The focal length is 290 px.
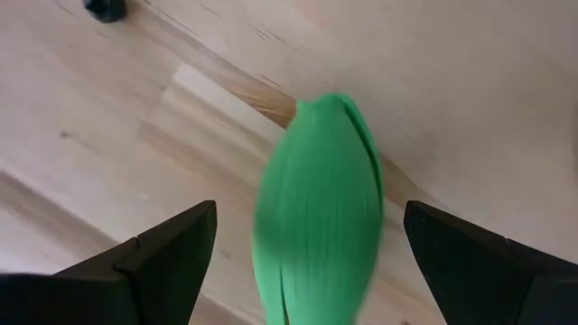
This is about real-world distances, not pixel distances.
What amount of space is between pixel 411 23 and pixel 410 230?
9.8 cm

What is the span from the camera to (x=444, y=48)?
0.140 meters

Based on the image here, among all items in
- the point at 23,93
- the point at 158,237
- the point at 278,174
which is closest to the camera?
the point at 158,237

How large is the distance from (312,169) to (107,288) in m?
0.069

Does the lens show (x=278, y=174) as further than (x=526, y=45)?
No

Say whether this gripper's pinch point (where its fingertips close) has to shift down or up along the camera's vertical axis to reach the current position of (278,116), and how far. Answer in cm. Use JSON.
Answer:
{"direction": "up", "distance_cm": 4.2}

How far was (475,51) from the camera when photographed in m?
0.141

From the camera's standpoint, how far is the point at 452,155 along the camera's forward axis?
148mm

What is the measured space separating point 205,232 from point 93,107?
0.298 feet

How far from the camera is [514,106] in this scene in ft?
0.476

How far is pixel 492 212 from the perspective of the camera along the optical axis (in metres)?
0.153

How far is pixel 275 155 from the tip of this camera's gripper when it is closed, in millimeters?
28

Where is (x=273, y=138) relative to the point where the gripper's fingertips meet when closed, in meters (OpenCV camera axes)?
(-0.018, -0.031, 0.026)

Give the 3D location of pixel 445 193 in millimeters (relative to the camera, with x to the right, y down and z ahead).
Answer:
(80, 15, 151)

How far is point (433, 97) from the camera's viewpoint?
0.471ft

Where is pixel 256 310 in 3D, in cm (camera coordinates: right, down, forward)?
(-1.7, 7.2, 14.5)

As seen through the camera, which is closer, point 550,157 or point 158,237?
point 158,237

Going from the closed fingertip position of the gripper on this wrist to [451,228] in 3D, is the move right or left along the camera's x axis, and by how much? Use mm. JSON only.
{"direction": "right", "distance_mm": 35}

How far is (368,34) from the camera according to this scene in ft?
0.454

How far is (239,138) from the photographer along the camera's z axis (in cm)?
13.8

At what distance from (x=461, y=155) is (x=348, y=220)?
0.273 ft

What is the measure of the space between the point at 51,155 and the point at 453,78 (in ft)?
0.643

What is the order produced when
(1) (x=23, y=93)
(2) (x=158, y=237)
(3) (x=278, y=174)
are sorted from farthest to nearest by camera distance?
(1) (x=23, y=93), (3) (x=278, y=174), (2) (x=158, y=237)

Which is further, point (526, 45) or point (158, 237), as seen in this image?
point (526, 45)

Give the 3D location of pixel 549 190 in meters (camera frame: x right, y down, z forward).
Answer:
(0.136, 0.014, 0.152)

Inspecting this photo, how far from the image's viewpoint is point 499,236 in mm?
76

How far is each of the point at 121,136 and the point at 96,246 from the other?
0.181ft
